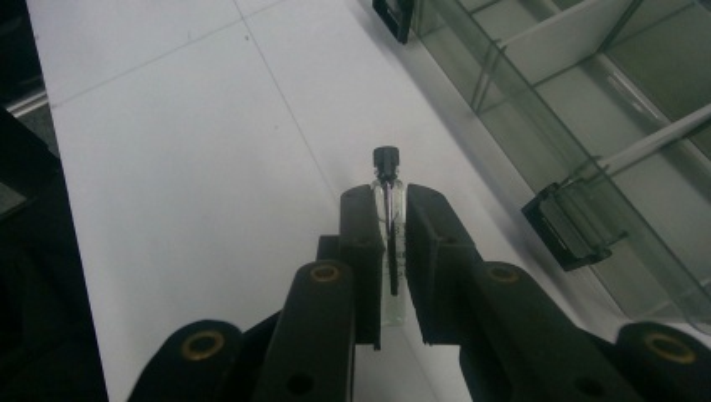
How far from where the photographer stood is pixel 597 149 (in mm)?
146

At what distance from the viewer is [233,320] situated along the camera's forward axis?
14.0 centimetres

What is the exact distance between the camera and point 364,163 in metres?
0.155

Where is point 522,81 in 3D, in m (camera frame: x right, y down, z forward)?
(0.052, -0.037, 0.113)

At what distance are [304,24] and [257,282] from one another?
0.128 meters

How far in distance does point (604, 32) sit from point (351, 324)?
0.518 ft

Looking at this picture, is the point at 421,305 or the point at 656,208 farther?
the point at 656,208

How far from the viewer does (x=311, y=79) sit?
172 millimetres

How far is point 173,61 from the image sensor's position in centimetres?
18.4

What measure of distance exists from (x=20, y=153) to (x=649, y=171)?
1.617 ft

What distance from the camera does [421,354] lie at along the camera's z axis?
12.9 cm

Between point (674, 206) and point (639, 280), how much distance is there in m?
0.052

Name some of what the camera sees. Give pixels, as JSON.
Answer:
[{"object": "small clear vial", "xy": [389, 220]}]

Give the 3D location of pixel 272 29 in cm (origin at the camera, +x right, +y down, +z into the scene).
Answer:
(-4.2, -8.7, 18.4)

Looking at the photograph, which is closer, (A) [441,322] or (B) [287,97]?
(A) [441,322]

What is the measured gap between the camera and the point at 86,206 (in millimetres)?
162

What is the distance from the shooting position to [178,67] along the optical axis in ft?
0.598
